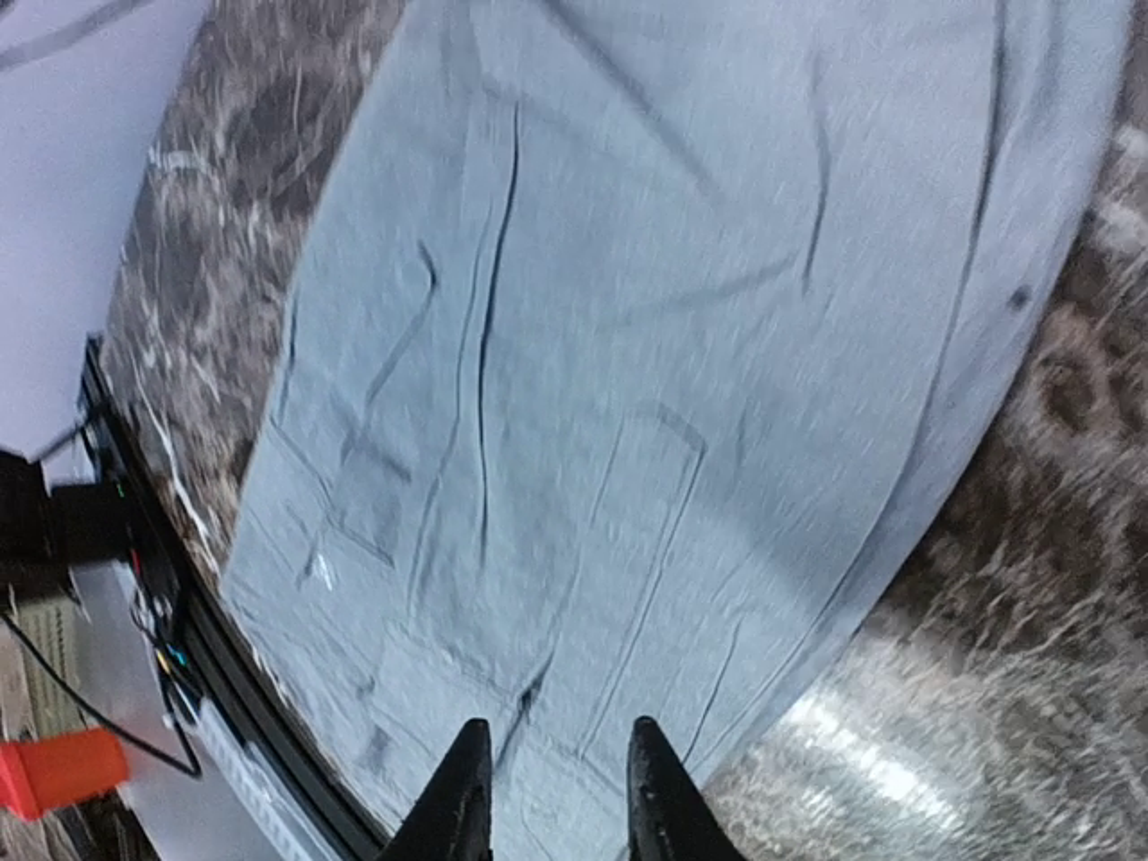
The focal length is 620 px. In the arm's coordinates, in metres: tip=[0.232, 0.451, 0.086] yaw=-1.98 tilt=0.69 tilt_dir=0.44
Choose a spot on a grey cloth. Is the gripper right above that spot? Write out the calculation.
Grey cloth: pixel (671, 282)
Where the gripper would land: (705, 621)
Gap right in the picture ≈ -0.007 m
Gap up in the picture ≈ 0.089 m
Picture right, in the arm's axes = (cos(yaw), sin(yaw)) = (cos(-1.98), sin(-1.98)) = (-0.398, -0.917)
Picture up, in the arm's axes = (-sin(yaw), cos(yaw)) = (0.917, -0.398)
Move = gap right · picture right + gap up · picture up = -0.007 · (-0.398, -0.917) + 0.089 · (0.917, -0.398) = (0.084, -0.029) m
New position = tip + move = (0.232, 0.451) + (0.084, -0.029) = (0.316, 0.422) m
Length of the move = √(0.084² + (-0.029)²) = 0.089 m
Lined up (within 0.02 m)? 0.089 ≥ 0.02, so no
